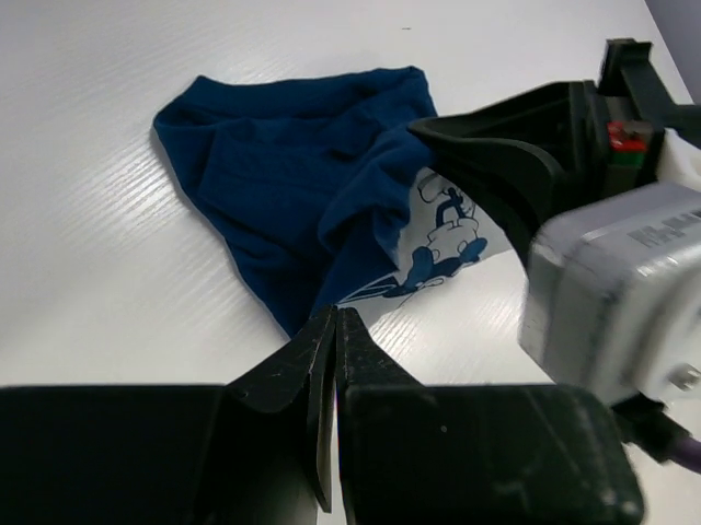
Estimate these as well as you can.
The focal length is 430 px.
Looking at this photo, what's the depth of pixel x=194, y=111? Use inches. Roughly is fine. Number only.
11

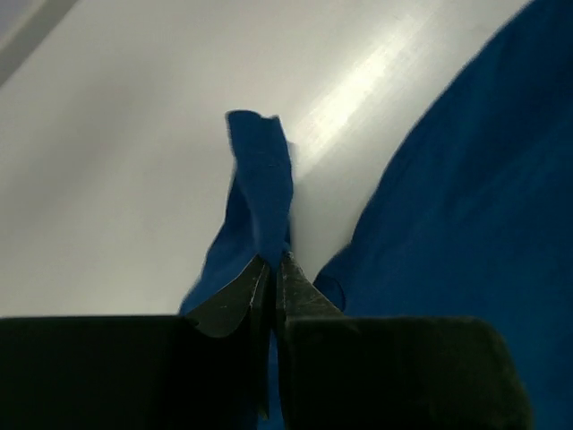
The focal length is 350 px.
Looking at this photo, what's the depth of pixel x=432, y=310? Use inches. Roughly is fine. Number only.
10

